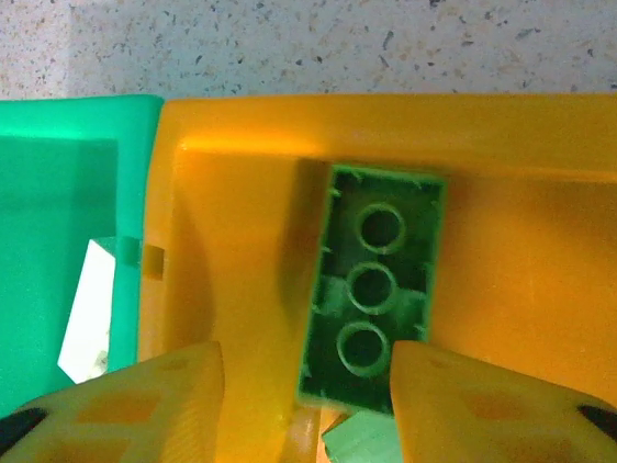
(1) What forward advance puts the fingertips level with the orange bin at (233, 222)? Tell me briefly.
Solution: Estimated 0.8 inches.
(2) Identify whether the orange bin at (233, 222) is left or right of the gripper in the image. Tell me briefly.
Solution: Left!
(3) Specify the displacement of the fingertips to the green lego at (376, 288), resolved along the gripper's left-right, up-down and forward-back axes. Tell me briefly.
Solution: 0.7 inches right, 0.0 inches up and 1.0 inches forward.
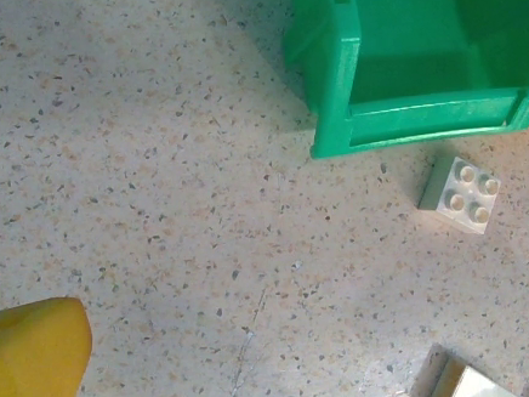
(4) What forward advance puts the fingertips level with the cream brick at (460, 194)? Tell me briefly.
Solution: Estimated 5.6 inches.
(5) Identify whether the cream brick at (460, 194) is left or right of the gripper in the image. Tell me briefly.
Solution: Right!
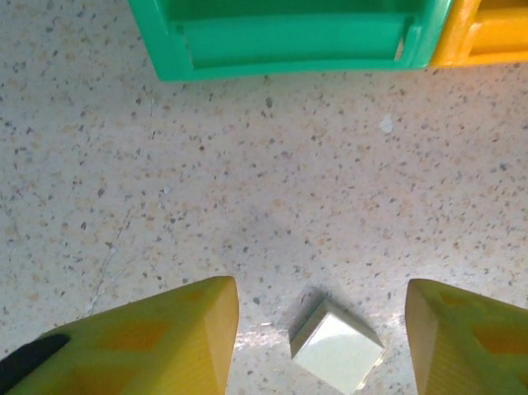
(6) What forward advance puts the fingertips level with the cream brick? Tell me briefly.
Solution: Estimated 2.5 inches.
